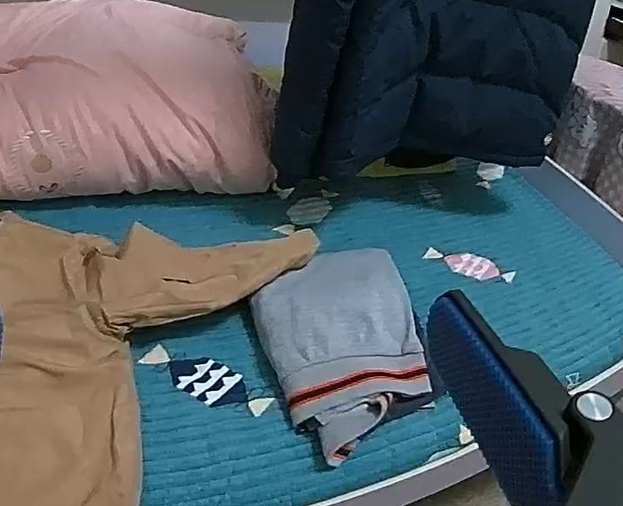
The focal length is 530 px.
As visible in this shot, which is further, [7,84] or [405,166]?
[405,166]

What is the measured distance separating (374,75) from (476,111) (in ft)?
0.788

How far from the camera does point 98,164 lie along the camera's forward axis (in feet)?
2.478

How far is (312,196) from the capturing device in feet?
3.247

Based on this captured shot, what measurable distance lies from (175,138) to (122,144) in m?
0.084

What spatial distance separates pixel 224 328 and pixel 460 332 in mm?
604

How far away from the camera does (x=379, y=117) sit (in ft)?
2.558

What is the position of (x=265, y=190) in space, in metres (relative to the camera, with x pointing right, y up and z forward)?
(-0.079, 0.109, 0.924)

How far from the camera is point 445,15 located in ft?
2.440

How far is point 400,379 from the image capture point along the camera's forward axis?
630mm

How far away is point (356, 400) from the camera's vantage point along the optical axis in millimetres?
595

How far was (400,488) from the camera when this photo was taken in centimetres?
61.9

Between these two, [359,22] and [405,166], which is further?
[405,166]

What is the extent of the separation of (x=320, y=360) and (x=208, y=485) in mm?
191

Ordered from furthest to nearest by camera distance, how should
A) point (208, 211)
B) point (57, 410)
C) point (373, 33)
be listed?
point (208, 211)
point (373, 33)
point (57, 410)

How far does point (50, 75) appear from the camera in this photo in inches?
28.85

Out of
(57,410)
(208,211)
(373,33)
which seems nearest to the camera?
(57,410)

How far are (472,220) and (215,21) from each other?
68.7 cm

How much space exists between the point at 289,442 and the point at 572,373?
438mm

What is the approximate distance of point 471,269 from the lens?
891mm

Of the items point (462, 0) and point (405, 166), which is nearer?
point (462, 0)

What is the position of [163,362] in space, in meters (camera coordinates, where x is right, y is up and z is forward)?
(-0.175, -0.139, 0.628)

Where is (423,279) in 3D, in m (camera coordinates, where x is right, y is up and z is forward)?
(0.180, -0.046, 0.847)
